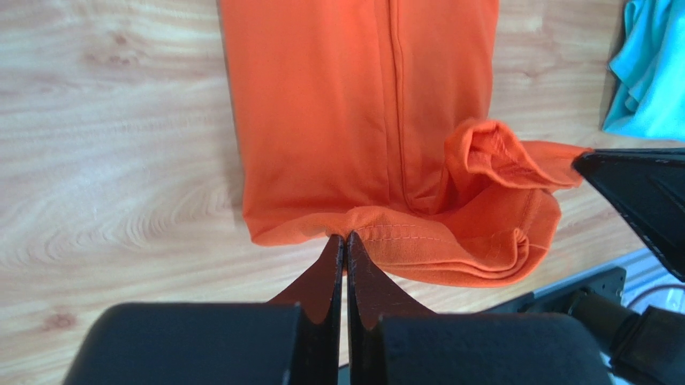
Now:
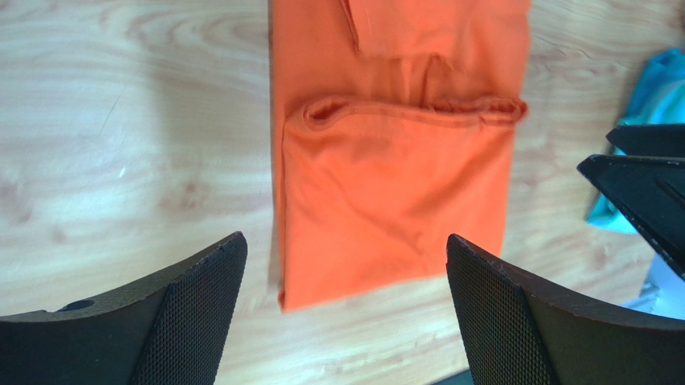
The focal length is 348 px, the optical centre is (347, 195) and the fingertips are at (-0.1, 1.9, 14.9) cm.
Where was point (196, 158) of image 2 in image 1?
[123, 1]
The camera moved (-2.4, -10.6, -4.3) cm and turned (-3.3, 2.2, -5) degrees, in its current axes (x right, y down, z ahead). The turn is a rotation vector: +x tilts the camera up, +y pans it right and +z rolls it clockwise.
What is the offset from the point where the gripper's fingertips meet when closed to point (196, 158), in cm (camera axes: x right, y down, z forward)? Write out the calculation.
Match in image 1: (123, 1)
Lens distortion: small
Without the rotation = (123, 1) rotated by (3.3, -2.2, 5) degrees = (115, -53)
Shift in y = -53 − 158 = -211 px
Pixels from centre = -53 − 195 = -248 px
Depth = (focal length × move down − pixels from centre × move ahead) ÷ shift = (348 × (-10.6) − (-248) × (-4.3)) ÷ (-211) = (-3688.8 − 1066.4) ÷ (-211) = -4755.2 ÷ (-211) = 22.5 cm
Right of the camera = (x − centre x) × depth ÷ focal length = (196 − 347) × 22.5 ÷ 348 = -9.8 cm
Down from the camera = (y − centre y) × depth ÷ focal length = (158 − 195) × 22.5 ÷ 348 = -2.4 cm
Offset = (right, down, depth) − fingertips = (-9.8, -2.4, 22.5) − (-0.1, 1.9, 14.9) = (-9.7, -4.3, 7.6) cm
If I closed now, would that point be between the fingertips? no
